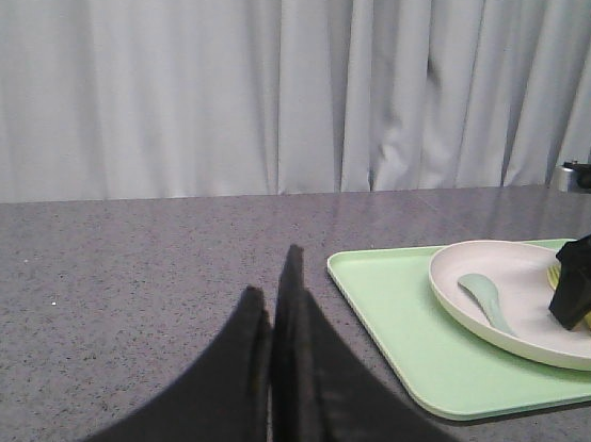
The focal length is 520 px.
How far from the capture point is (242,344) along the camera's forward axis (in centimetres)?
9.5

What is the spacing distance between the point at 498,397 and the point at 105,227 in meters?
0.504

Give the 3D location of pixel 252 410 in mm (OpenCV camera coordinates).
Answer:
(-6, 27, 76)

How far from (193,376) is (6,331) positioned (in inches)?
18.37

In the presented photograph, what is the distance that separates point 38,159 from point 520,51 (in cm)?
76.9

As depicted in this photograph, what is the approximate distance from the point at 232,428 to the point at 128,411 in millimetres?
369

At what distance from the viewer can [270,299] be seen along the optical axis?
0.550 m

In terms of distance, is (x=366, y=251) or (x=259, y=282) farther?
(x=366, y=251)

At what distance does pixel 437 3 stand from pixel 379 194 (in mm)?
308

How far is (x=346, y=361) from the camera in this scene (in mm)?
88

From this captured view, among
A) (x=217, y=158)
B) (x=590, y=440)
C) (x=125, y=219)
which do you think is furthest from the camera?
(x=217, y=158)

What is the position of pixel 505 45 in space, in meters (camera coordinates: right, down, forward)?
(0.341, -0.287, 0.860)

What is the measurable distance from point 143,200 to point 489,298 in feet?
1.640

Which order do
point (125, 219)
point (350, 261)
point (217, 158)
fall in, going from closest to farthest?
point (350, 261) → point (125, 219) → point (217, 158)

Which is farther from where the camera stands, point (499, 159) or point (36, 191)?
point (499, 159)

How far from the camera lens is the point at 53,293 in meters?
0.534

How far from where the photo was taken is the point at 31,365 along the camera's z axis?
1.419ft

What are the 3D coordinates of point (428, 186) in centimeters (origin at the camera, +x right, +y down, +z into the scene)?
(23.3, -6.0, 92.5)

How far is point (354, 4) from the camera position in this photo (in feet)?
2.491

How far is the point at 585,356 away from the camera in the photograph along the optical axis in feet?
1.465

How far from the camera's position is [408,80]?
827mm

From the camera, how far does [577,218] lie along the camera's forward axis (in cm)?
82.8

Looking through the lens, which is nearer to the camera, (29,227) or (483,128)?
(29,227)
